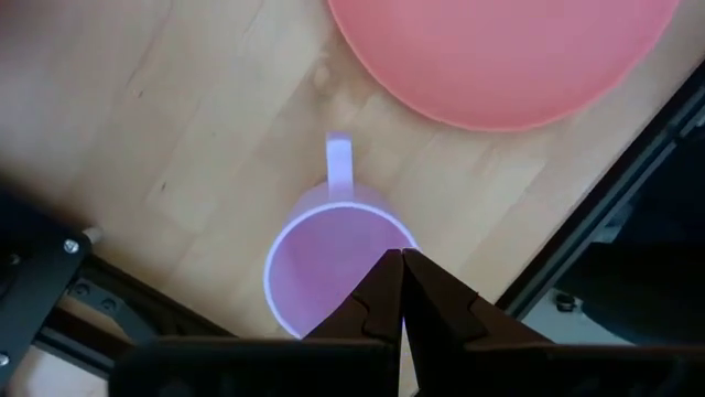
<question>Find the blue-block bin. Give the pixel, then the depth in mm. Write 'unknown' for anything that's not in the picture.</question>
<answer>unknown</answer>
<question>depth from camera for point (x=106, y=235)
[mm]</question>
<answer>272 mm</answer>
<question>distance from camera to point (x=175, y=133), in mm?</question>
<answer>260 mm</answer>
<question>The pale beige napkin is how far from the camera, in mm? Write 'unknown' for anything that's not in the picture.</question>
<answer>unknown</answer>
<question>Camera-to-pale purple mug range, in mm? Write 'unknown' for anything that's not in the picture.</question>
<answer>260 mm</answer>
